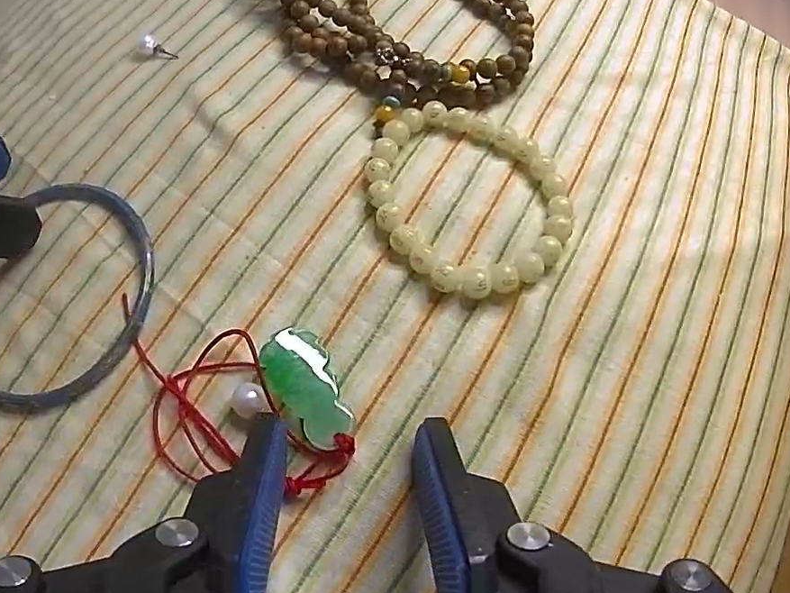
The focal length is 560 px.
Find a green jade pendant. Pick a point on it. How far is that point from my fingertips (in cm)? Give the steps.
Where the fingertips would meet: pixel (346, 435), depth ≈ 12.9 cm
Green jade pendant: pixel (295, 359), depth ≈ 13.2 cm
Forward = object depth − fingertip depth = 13.2 − 12.9 = 0.3 cm
Right of the fingertips ≈ -1.2 cm
Down from the fingertips ≈ -1.8 cm
Total distance = √(forward² + right² + down²) = √(0.3² + (-1.2)² + (-1.8)²) = 2.2 cm
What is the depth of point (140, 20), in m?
0.192
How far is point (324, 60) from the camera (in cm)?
17.6
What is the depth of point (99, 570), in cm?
7.1
